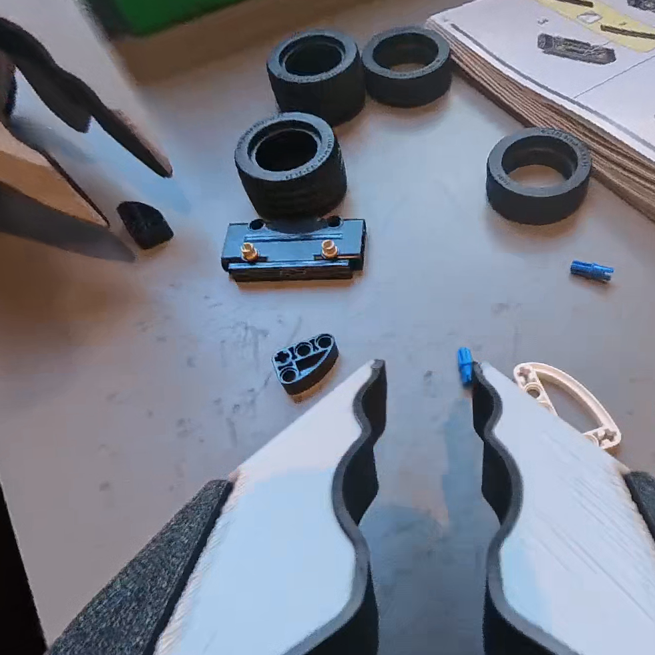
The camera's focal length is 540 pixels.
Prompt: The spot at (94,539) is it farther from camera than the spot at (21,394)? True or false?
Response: False

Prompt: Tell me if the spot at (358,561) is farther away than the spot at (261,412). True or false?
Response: False

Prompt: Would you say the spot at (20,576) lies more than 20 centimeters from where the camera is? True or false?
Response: True

